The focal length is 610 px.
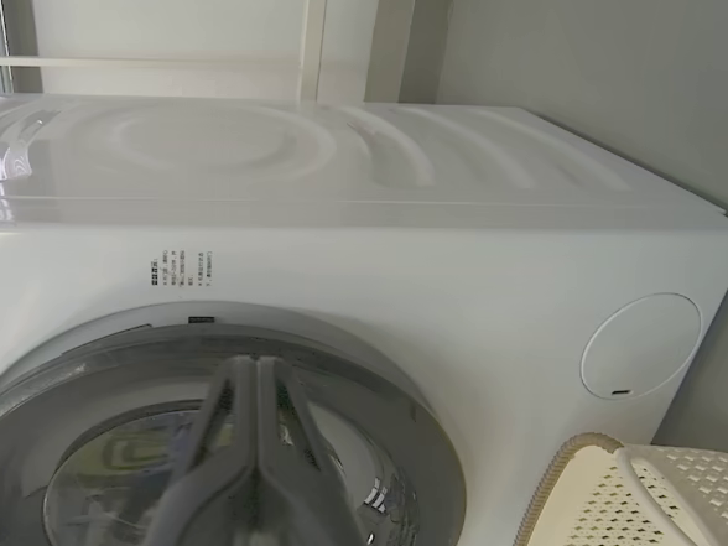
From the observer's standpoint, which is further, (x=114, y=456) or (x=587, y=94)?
(x=587, y=94)

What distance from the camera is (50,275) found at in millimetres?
397

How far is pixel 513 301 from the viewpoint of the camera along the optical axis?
0.497 m

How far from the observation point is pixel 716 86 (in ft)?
1.906

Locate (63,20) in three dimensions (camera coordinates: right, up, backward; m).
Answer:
(-0.556, 0.478, -1.054)

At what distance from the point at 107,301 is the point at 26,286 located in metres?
0.058

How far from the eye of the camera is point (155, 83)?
1.148m

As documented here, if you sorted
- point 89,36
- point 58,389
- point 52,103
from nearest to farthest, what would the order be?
point 58,389
point 52,103
point 89,36

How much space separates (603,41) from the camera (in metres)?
0.728

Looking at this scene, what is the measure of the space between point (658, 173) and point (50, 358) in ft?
1.890

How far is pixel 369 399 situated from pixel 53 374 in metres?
0.226

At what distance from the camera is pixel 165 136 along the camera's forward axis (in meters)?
0.574

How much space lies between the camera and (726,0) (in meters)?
0.569

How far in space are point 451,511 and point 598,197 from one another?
29.0cm

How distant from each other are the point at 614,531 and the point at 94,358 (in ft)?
1.643

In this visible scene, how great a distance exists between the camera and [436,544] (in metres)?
0.557

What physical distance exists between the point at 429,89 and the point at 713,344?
0.712 metres

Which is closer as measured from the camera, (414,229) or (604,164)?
(414,229)

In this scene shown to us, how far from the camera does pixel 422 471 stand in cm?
50.2

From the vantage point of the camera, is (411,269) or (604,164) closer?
(411,269)

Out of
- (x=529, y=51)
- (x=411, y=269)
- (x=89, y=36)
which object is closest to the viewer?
(x=411, y=269)

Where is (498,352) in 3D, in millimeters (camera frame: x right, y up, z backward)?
(106, -65, -519)

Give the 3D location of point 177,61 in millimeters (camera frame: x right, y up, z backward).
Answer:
(-357, 414, -1141)
